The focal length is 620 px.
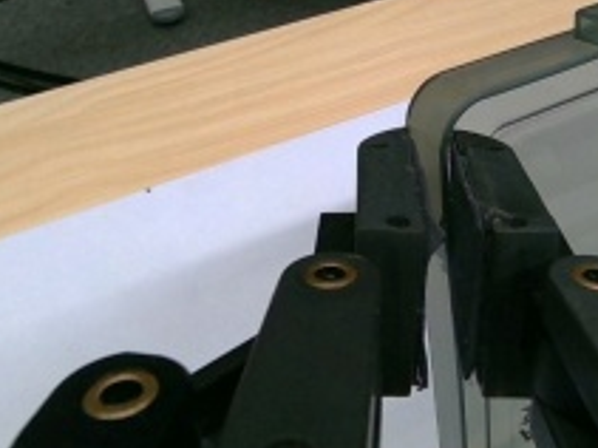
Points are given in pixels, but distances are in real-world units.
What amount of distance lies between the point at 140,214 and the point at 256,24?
1115mm

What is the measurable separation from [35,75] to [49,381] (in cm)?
112.2

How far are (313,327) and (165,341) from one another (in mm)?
180

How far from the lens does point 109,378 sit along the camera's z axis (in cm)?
6.6

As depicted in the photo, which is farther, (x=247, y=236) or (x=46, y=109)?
(x=46, y=109)

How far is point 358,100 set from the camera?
327 millimetres

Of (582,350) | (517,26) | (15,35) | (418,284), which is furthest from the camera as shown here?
(15,35)

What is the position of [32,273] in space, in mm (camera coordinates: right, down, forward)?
(-100, 18, 253)

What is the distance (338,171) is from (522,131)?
16.7 cm

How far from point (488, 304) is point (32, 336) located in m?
0.201

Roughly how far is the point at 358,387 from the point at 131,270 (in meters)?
0.207

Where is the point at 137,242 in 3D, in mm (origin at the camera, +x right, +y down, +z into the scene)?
(-63, 7, 259)

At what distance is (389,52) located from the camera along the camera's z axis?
34.7 cm

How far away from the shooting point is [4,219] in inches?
11.53

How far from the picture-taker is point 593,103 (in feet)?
0.379

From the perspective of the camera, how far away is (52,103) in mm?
330

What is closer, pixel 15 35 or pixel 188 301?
pixel 188 301

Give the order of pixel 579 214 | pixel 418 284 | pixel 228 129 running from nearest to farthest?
pixel 418 284 → pixel 579 214 → pixel 228 129

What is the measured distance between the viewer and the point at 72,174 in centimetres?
30.6

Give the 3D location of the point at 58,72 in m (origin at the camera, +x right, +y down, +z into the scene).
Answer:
(-0.454, -0.292, 1.231)

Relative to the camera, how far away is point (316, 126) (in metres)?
0.318

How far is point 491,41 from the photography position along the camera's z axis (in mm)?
351

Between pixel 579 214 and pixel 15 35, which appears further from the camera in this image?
pixel 15 35
